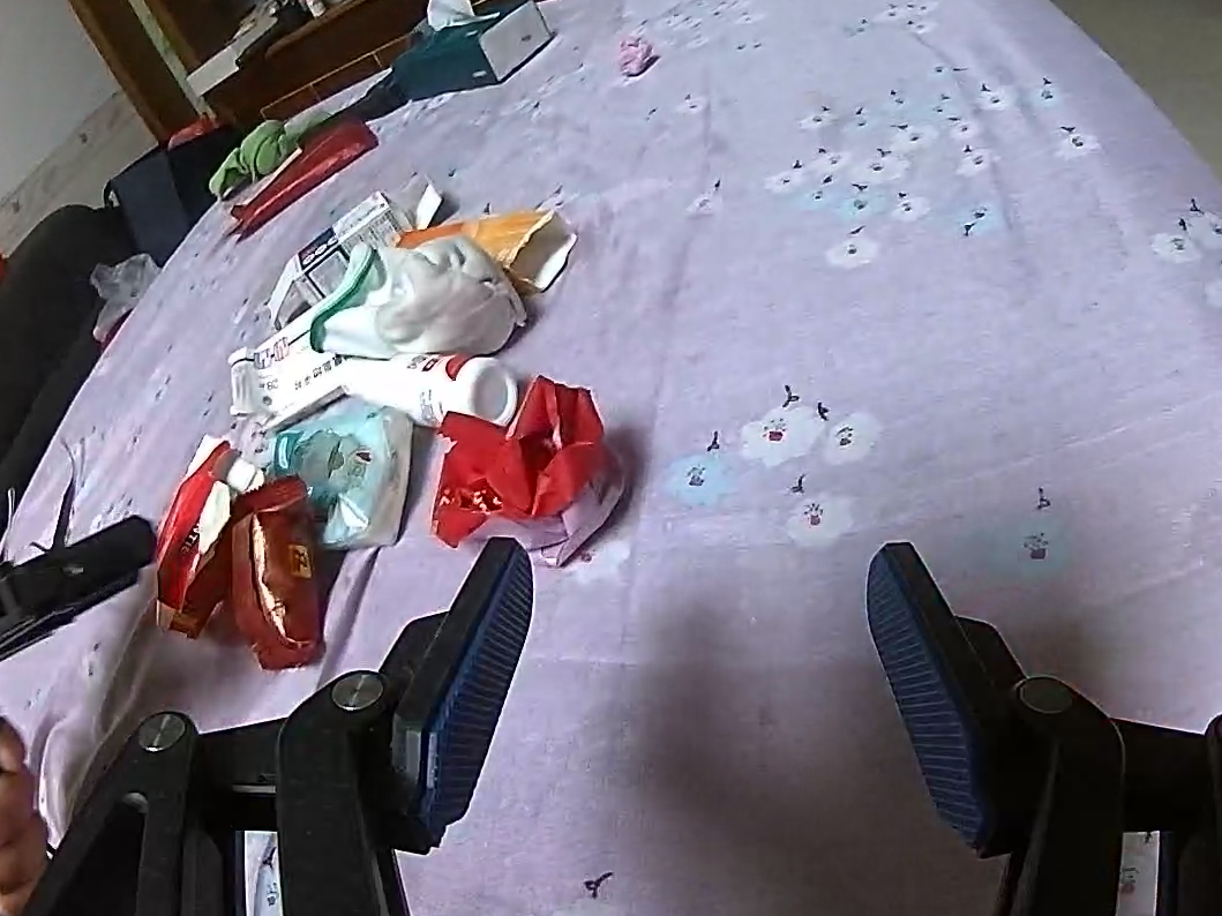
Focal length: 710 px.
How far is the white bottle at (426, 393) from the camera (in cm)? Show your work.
Actual size ≈ 2.8 cm
Edge pixels: (426, 354), (426, 426)
Size in pixels = 426 - 354 = 72 px
Distance from the camera = focal length · actual size / size in pixels = 710 · 2.8 / 72 = 27.6 cm
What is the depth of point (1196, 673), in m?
0.126
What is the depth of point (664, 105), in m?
0.435
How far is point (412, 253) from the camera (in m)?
0.264
